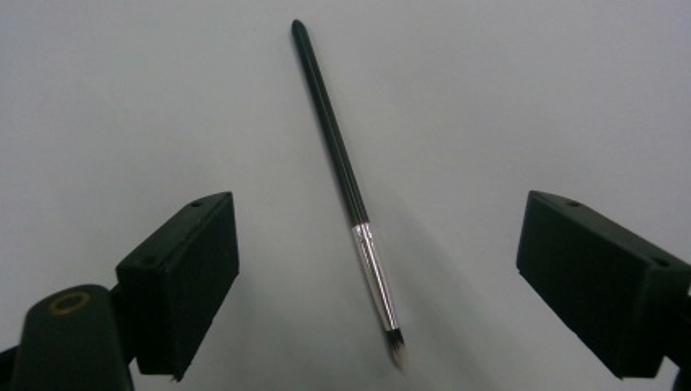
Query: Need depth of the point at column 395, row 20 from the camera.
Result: About 171 millimetres.
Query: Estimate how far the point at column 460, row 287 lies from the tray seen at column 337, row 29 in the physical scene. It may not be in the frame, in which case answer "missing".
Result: missing
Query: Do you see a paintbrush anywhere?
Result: Yes.
